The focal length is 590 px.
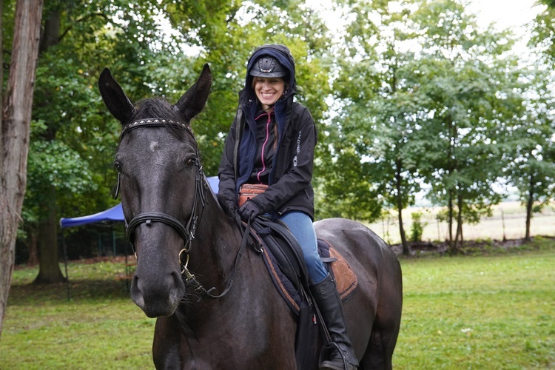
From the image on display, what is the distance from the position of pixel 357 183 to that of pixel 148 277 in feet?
94.9

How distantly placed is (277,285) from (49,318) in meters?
12.2

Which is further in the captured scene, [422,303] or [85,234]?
[85,234]

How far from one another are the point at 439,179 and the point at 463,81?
5061 mm

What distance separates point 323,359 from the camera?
12.9 feet

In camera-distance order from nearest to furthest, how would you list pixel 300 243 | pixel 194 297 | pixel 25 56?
pixel 194 297
pixel 300 243
pixel 25 56

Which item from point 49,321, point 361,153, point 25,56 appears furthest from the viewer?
point 361,153

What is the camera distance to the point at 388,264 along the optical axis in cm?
555

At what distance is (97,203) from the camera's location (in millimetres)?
27922

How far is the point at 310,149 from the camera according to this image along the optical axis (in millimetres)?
3893

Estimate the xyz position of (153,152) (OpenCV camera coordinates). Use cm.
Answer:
(-57, -15, 271)

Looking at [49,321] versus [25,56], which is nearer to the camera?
[25,56]

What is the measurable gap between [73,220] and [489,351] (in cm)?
1215

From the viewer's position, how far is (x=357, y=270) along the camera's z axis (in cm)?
495

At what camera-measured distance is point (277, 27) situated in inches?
997

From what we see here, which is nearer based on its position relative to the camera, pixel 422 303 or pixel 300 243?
pixel 300 243

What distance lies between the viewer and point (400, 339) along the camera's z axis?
994cm

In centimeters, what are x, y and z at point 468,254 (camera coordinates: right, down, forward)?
(934, 338, 2873)

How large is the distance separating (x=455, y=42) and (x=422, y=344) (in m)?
22.2

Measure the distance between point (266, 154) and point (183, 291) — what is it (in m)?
1.51

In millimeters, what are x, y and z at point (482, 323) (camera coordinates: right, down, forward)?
(3821, 2582, 10953)

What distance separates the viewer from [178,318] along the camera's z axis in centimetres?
313

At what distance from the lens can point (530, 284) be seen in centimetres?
1602
